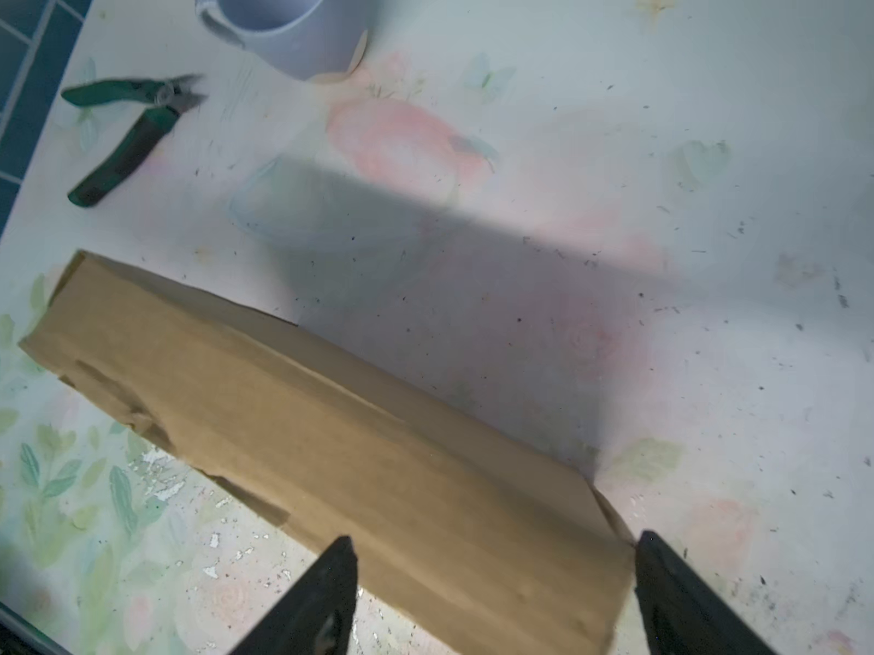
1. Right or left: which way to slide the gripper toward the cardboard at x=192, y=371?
Left.
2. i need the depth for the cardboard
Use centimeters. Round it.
Around 17 centimeters.
